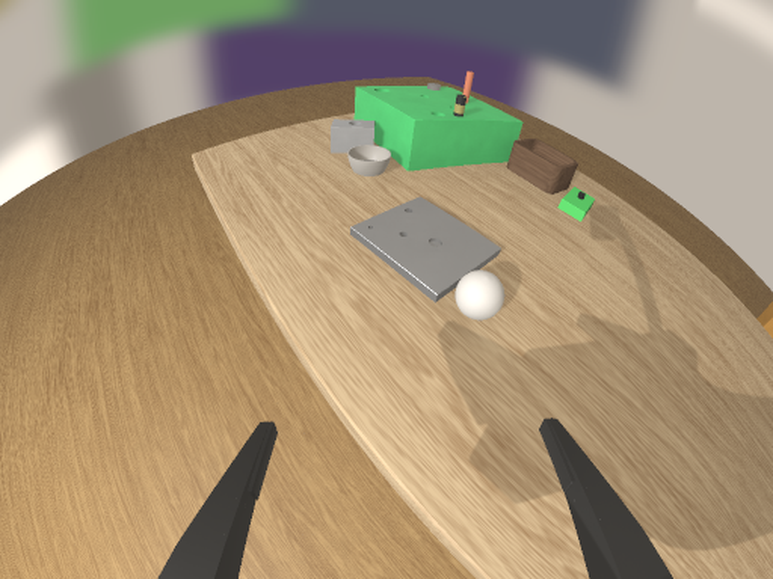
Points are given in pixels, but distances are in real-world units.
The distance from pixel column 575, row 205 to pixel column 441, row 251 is 24.3 centimetres.
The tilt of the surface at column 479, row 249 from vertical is 90 deg.
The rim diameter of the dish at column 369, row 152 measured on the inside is 5.5 centimetres.
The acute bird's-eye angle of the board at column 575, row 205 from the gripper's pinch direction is 46 deg.
